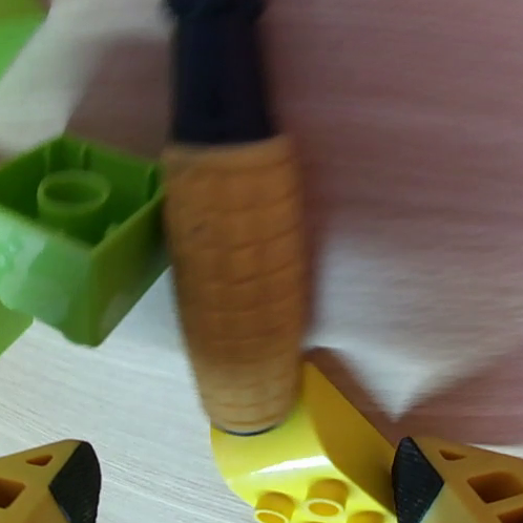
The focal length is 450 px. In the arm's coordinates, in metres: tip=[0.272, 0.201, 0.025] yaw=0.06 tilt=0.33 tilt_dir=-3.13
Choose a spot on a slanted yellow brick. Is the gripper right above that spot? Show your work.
Slanted yellow brick: at (299, 461)
Spot straight below the gripper: (250, 466)
Error right in the image: about 0.011 m
Error up in the image: about 0.008 m
Image right, in the arm's axes = (cos(yaw), sin(yaw)) = (cos(0.06), sin(0.06)) = (0.998, 0.060)
Image up, in the arm's axes = (-sin(yaw), cos(yaw)) = (-0.060, 0.998)
Move = error right * image right + error up * image up = 0.011 * (0.998, 0.060) + 0.008 * (-0.060, 0.998) = (0.010, 0.009) m
Target = tip + move = (0.272, 0.201) + (0.010, 0.009) = (0.282, 0.210) m
Distance to move = sqrt(0.010^2 + 0.009^2) = 0.013 m
Lined up (within 0.02 m)? 0.013 < 0.02, so yes
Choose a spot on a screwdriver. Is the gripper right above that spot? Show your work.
Screwdriver: at (236, 284)
Spot straight below the gripper: (250, 466)
Error right in the image: about -0.001 m
Error up in the image: about 0.050 m
Image right, in the arm's axes = (cos(yaw), sin(yaw)) = (cos(0.06), sin(0.06)) = (0.998, 0.060)
Image up, in the arm's axes = (-sin(yaw), cos(yaw)) = (-0.060, 0.998)
Move = error right * image right + error up * image up = -0.001 * (0.998, 0.060) + 0.050 * (-0.060, 0.998) = (-0.004, 0.050) m
Target = tip + move = (0.272, 0.201) + (-0.004, 0.050) = (0.268, 0.251) m
Distance to move = sqrt((-0.004)^2 + 0.050^2) = 0.050 m
Lined up (within 0.02 m)? 0.050 >= 0.02, so no
